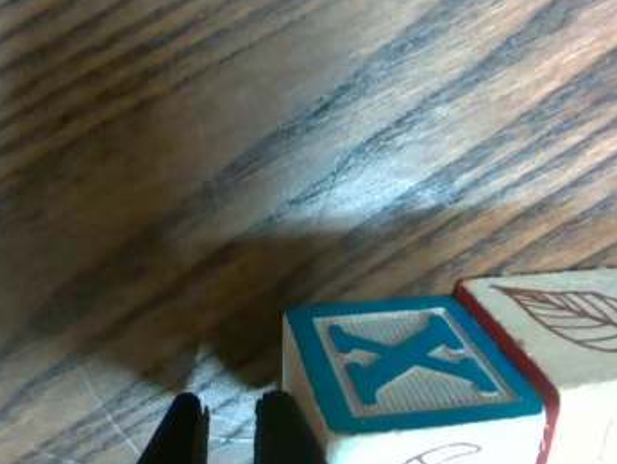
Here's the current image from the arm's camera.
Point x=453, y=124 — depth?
9.1 centimetres

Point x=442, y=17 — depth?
8.4 centimetres

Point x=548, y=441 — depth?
7.9 centimetres

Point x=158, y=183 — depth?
8.4 centimetres

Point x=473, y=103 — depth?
9.0 centimetres

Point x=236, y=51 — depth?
7.9 centimetres

